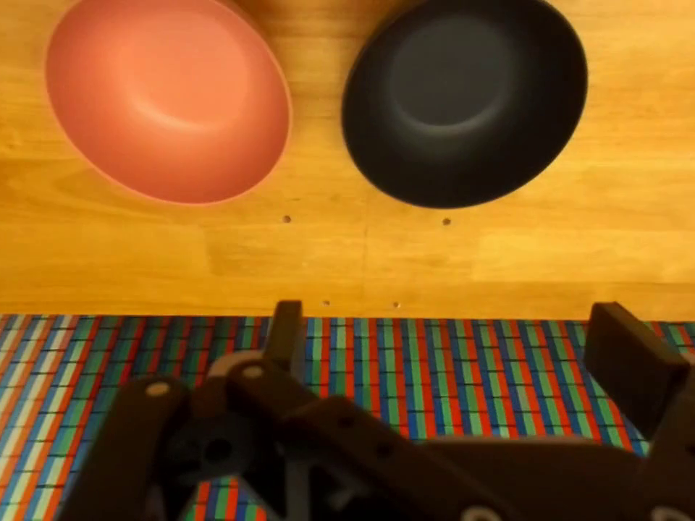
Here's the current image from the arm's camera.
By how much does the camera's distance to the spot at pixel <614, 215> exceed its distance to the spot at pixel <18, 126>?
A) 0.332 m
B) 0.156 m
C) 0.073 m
C
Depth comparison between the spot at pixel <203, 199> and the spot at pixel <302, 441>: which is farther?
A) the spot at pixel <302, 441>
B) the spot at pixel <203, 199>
B
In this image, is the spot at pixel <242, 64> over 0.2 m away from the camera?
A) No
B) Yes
B
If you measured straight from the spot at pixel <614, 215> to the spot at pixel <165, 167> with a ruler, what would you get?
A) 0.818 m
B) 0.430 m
B
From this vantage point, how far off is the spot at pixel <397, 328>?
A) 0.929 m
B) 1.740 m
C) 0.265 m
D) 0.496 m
A
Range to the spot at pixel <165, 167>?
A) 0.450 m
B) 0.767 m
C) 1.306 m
A
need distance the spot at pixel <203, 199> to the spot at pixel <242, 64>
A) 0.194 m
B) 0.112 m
B
